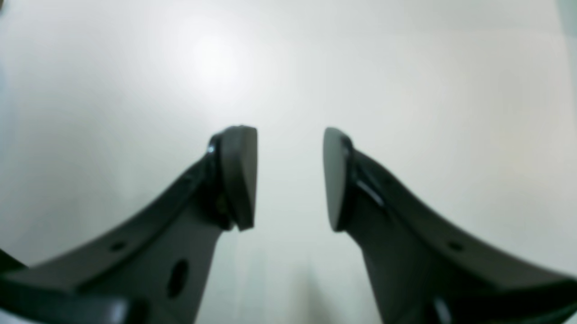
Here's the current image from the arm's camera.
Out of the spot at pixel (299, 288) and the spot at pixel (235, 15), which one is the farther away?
The spot at pixel (235, 15)
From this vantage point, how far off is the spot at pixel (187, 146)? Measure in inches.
7.8 in
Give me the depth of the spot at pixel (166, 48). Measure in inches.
8.4 in
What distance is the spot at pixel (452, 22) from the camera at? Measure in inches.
9.4 in
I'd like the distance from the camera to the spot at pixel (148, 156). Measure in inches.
7.6 in
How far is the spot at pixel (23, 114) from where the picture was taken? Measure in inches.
7.7 in
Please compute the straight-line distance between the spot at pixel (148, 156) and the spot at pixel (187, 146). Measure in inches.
1.2 in
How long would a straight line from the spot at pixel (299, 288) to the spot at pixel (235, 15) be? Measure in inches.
9.4 in
